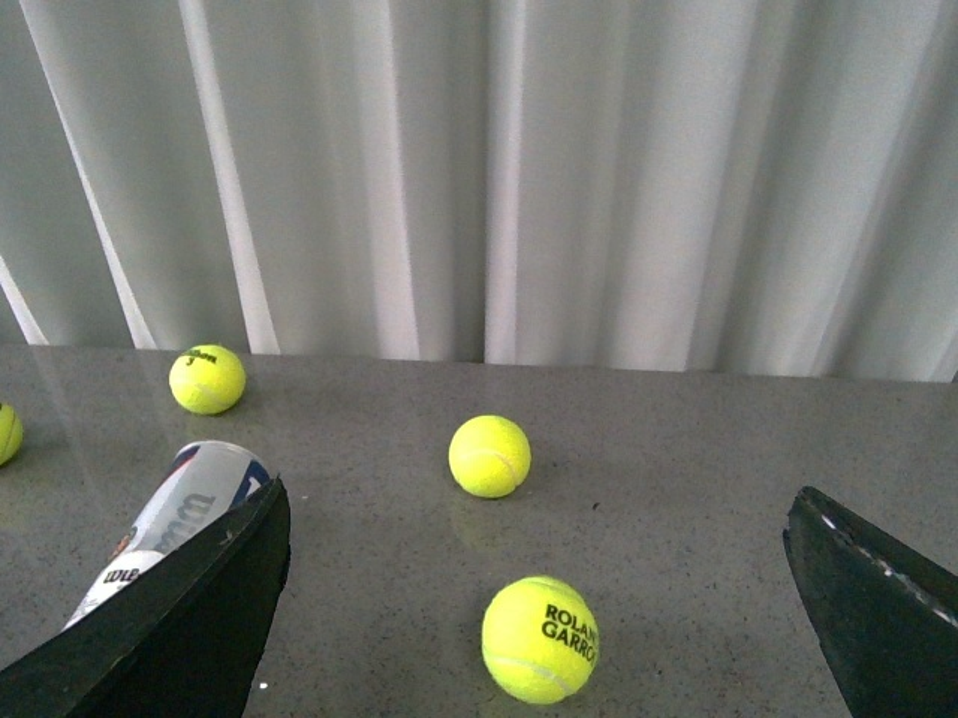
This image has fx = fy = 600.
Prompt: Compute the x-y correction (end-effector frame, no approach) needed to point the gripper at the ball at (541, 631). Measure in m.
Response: Right 0.024 meters, then down 0.211 meters

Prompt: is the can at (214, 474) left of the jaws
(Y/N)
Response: Y

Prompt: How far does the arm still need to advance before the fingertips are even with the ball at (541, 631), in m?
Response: 0.127 meters

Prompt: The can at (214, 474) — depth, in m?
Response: 0.409 meters

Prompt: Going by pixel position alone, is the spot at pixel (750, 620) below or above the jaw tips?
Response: Below

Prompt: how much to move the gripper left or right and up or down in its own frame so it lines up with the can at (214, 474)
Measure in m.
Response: Left 0.191 meters, then down 0.200 meters

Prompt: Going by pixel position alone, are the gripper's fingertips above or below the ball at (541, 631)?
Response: Above

